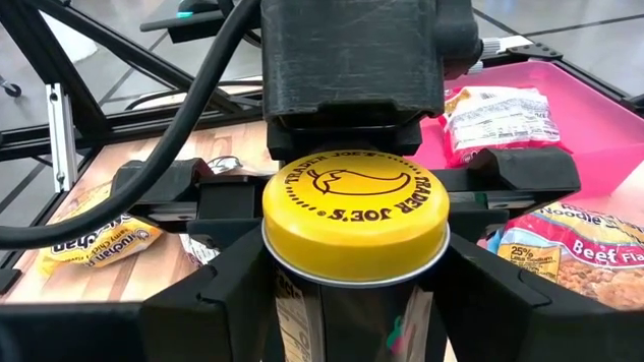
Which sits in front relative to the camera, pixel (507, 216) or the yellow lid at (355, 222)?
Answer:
Depth-wise, of pixel (507, 216) and the yellow lid at (355, 222), the nearer is the yellow lid at (355, 222).
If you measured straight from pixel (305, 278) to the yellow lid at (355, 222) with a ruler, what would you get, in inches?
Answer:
Taking depth into account, pixel (305, 278) and the yellow lid at (355, 222) are 0.7 in apart.
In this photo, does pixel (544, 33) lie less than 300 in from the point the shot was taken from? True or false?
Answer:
True
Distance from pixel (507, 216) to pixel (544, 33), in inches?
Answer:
The distance of pixel (544, 33) from pixel (507, 216) is about 140.4 in.
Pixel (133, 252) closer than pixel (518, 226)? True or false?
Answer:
False
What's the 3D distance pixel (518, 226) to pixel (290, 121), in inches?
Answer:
The segment joining pixel (518, 226) and pixel (290, 121) has a length of 8.5 in.
